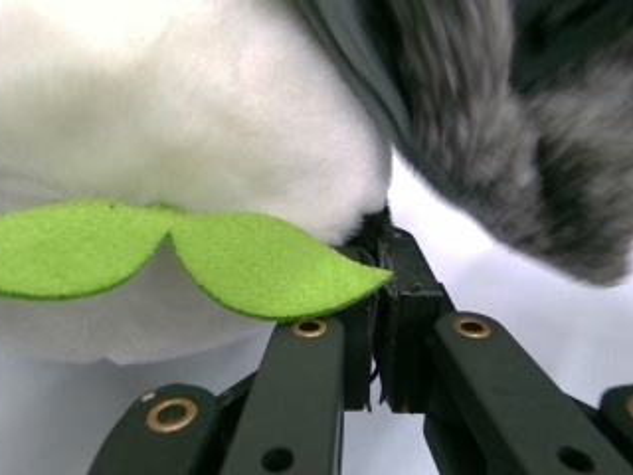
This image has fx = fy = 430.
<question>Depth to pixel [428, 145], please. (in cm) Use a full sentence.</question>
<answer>The camera sees pixel [428, 145] at a depth of 11.7 centimetres.</answer>
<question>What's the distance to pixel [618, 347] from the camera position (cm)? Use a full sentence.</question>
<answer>Along the camera's viewing axis, pixel [618, 347] is 23.8 centimetres out.</answer>
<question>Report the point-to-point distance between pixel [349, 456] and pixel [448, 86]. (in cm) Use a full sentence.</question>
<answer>Pixel [349, 456] and pixel [448, 86] are 12.5 centimetres apart.</answer>
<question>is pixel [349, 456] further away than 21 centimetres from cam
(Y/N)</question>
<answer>N</answer>
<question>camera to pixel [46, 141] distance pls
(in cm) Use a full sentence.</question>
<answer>By my estimate, pixel [46, 141] is 8.8 centimetres from the camera.</answer>
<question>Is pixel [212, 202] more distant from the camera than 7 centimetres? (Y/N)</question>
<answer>Y</answer>
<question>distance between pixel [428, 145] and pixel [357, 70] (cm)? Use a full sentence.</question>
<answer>The straight-line distance between pixel [428, 145] and pixel [357, 70] is 2.8 centimetres.</answer>
